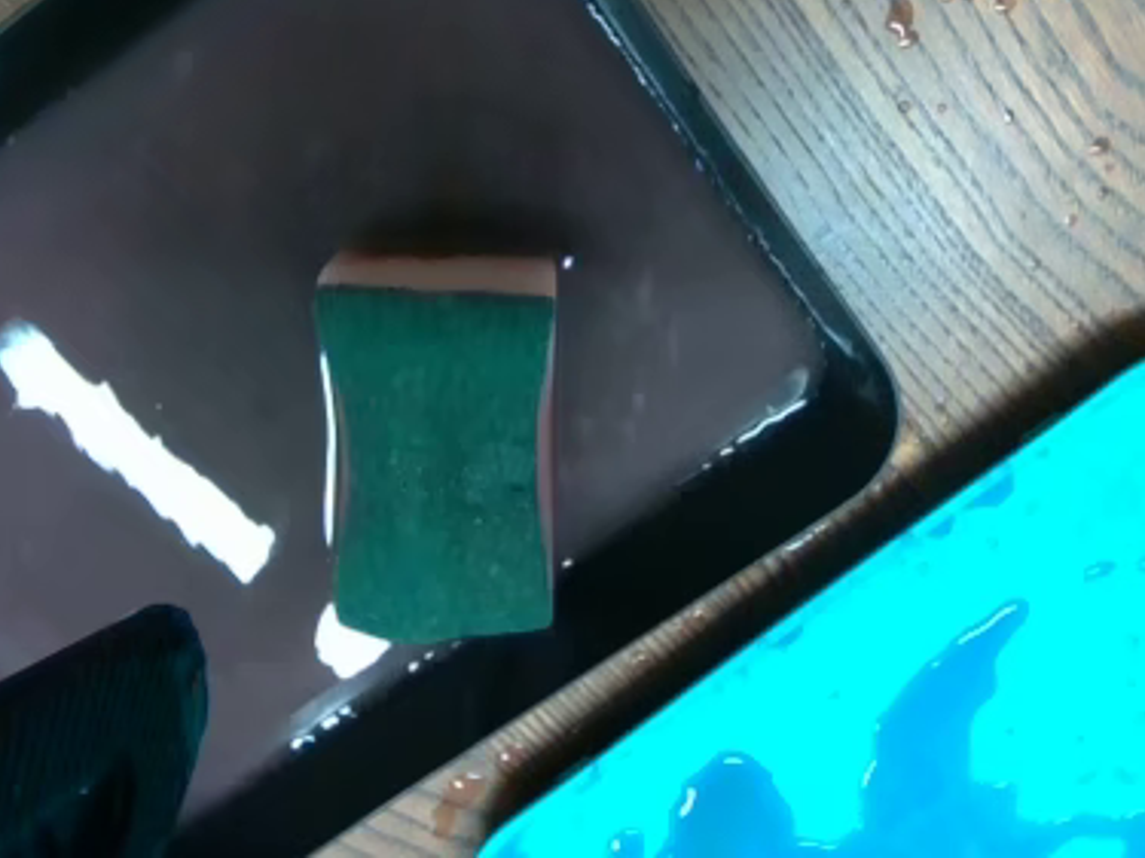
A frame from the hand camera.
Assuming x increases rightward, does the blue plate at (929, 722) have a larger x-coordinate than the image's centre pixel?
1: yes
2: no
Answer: 1
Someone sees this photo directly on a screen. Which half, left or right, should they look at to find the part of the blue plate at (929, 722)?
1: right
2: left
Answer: 1
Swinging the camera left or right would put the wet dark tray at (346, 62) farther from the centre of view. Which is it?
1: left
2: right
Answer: 2
